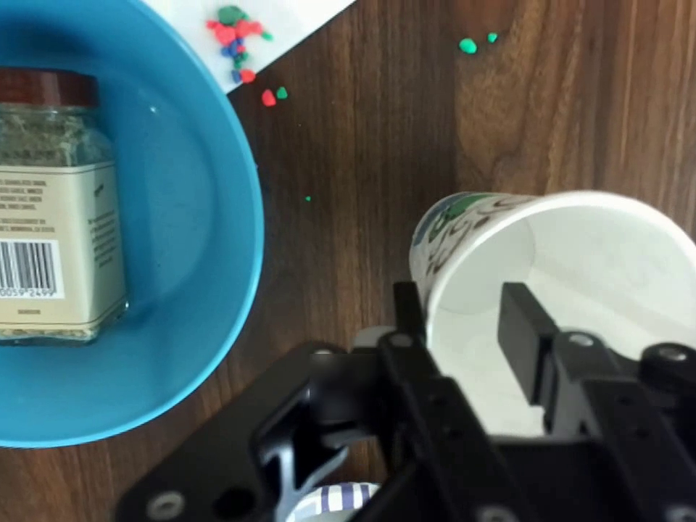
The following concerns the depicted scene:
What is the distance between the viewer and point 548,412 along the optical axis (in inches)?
5.17

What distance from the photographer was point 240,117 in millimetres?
244

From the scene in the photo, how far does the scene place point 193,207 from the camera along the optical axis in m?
0.247

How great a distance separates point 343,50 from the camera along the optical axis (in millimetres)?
238

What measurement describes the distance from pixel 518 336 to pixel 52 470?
0.860ft

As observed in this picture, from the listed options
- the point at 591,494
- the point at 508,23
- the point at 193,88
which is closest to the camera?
the point at 591,494

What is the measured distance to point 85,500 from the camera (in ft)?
0.959

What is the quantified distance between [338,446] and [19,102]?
0.558 feet

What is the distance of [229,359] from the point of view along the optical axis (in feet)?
0.904

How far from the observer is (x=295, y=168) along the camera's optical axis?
0.824ft

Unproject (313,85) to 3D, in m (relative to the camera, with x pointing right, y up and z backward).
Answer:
(-0.015, 0.080, -0.242)

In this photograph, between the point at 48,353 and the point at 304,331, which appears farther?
the point at 304,331

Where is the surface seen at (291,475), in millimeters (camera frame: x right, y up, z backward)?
(-11, -42, -103)

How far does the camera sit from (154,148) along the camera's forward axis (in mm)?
241

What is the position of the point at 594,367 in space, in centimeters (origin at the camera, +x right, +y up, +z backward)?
(5.4, -2.3, -11.5)

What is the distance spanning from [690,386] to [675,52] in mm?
202

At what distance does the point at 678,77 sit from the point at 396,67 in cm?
13.5

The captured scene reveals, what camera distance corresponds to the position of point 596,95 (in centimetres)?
24.9

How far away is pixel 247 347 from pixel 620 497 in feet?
0.712

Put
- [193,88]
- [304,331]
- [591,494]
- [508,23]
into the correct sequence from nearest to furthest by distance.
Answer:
[591,494], [193,88], [508,23], [304,331]

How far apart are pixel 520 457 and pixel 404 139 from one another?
0.184m

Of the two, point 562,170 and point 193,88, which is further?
point 562,170
